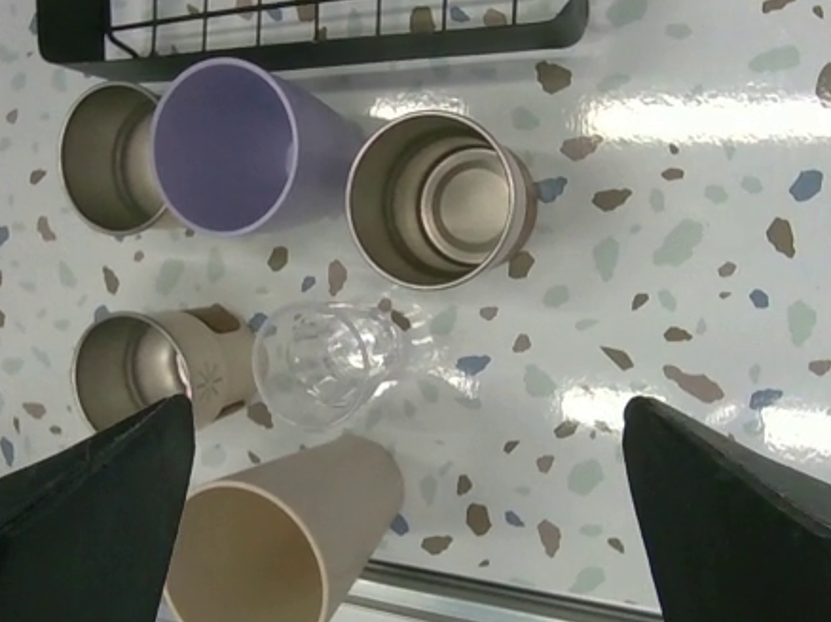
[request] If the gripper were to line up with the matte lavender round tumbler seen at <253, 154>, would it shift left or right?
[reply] For the matte lavender round tumbler seen at <253, 154>, it's left.
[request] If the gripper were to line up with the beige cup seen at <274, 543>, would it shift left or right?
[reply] For the beige cup seen at <274, 543>, it's left.
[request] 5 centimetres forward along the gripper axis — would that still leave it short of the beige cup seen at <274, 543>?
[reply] yes
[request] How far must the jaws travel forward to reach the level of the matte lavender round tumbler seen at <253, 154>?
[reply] I'd say 240 millimetres.
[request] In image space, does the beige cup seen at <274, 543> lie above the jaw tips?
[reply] No.
